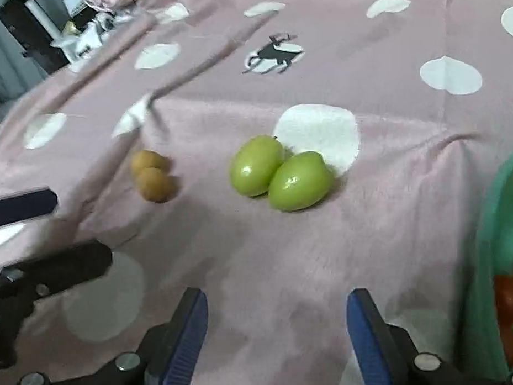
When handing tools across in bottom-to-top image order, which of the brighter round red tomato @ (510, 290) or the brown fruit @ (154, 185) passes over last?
the brown fruit
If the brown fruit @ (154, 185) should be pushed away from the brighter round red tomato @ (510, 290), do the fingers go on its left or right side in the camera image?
right
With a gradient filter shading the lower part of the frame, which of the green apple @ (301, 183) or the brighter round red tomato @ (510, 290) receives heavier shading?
the brighter round red tomato
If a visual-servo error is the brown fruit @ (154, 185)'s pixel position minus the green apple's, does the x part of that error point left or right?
left
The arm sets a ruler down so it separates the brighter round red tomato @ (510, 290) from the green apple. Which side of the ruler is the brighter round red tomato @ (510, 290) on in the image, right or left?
right
